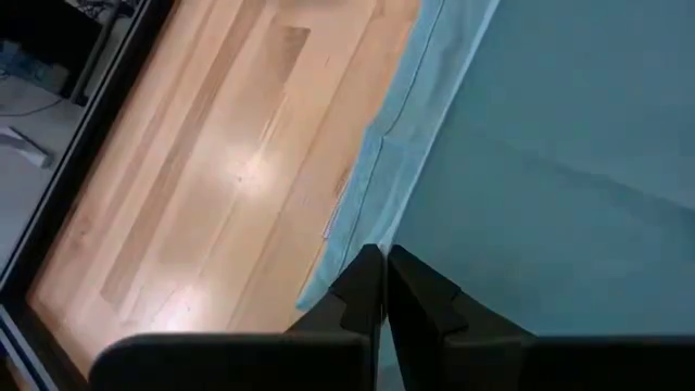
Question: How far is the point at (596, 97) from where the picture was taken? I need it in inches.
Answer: About 7 inches

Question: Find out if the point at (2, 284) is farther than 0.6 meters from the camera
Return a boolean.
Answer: False

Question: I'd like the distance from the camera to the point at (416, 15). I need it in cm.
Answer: About 23 centimeters

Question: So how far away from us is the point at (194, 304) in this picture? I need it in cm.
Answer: About 25 centimeters

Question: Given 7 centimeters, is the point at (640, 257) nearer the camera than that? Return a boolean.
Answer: False

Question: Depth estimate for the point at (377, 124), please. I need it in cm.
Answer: About 22 centimeters

